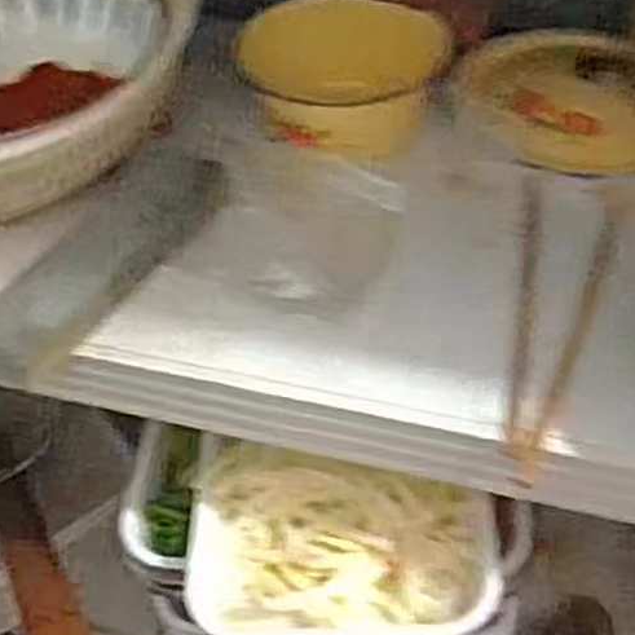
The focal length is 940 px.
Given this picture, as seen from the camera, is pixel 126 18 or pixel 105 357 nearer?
pixel 105 357

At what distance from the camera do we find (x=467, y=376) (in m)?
0.529

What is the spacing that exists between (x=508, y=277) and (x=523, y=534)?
0.198 meters

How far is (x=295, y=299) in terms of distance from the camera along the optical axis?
581 millimetres

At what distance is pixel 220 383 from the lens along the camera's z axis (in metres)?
0.554

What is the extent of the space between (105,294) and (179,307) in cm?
4.5

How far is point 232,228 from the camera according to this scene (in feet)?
2.011

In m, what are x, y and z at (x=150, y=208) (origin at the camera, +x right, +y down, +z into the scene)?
(-0.108, -0.070, 0.616)

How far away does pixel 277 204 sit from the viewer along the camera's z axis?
0.624 m

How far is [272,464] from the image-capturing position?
0.660 m

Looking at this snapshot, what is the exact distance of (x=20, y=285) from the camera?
56.6cm

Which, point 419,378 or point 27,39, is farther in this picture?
point 27,39

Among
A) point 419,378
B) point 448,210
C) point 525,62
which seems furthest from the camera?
point 525,62

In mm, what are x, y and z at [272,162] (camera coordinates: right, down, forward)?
(-30, -105, 640)

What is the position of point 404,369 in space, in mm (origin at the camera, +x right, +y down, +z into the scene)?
(51, 30, 542)

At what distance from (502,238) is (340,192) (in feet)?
0.364

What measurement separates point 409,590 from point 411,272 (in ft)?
0.692

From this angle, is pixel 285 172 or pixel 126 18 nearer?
pixel 285 172

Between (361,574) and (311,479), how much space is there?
0.244 feet

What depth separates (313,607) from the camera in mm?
602

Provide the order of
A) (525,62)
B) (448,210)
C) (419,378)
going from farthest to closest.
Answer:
(525,62) > (448,210) > (419,378)

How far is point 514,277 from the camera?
577mm

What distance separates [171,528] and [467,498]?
9.07 inches
